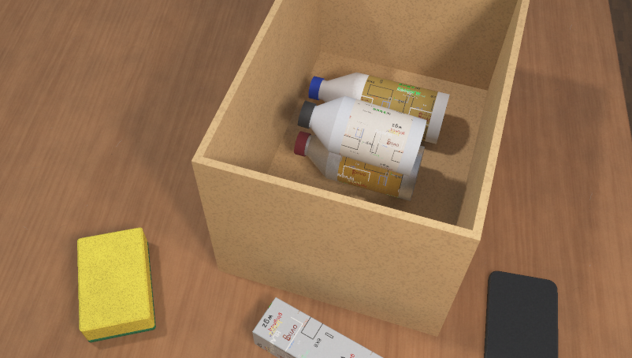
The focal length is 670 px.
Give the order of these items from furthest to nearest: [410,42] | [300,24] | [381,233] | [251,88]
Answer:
[410,42] > [300,24] > [251,88] > [381,233]

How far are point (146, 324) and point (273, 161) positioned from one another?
26.3cm

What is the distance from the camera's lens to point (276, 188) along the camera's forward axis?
587 millimetres

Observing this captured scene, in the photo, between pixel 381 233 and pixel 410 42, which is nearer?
pixel 381 233

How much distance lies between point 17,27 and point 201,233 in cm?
46.8

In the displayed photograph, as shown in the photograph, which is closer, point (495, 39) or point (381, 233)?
point (381, 233)

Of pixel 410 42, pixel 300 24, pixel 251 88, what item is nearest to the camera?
pixel 251 88

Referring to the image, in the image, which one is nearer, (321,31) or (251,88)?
(251,88)

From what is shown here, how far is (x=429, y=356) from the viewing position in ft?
2.38

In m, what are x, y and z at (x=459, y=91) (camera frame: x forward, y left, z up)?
(0.932, -0.201, 0.122)

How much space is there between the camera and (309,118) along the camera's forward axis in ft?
2.46

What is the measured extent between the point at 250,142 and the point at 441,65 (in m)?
0.33

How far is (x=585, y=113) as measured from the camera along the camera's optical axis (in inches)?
36.09

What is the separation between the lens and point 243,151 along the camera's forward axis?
720mm

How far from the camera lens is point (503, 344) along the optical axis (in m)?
0.72

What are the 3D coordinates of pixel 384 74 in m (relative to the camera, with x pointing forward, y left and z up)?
(0.949, -0.098, 0.149)

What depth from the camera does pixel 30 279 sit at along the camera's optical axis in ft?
2.52

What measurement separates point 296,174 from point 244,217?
0.690 ft

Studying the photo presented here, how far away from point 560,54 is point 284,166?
44.9cm

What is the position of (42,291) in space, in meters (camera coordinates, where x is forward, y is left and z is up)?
(0.762, 0.314, -0.129)

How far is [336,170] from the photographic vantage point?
0.80m

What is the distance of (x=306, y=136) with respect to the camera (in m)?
0.82

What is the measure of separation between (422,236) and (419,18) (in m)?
0.39
